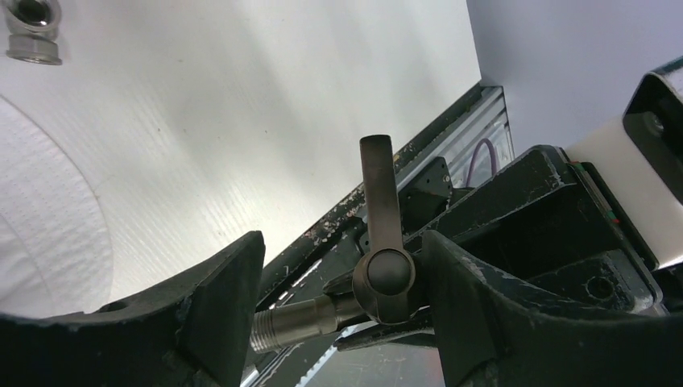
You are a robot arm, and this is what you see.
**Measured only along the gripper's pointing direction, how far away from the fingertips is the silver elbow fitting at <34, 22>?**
124 millimeters in the pointing direction.

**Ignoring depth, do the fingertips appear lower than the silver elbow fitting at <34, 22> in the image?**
Yes.

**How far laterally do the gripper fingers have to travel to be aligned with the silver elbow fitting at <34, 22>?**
178 millimeters left or so.

